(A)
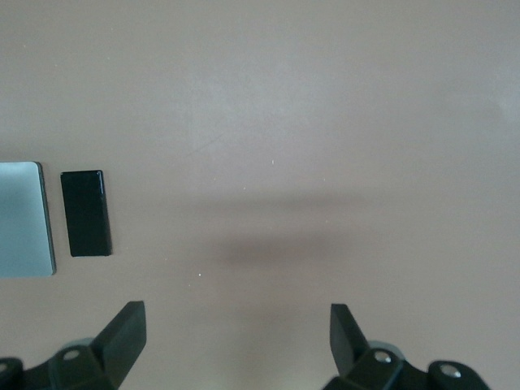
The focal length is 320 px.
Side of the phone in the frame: left.
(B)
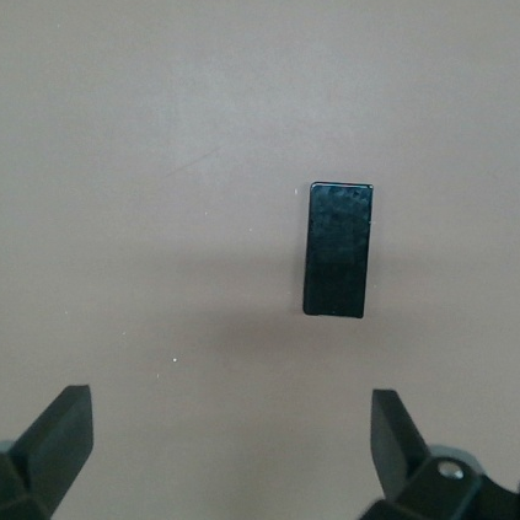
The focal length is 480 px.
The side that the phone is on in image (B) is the right.
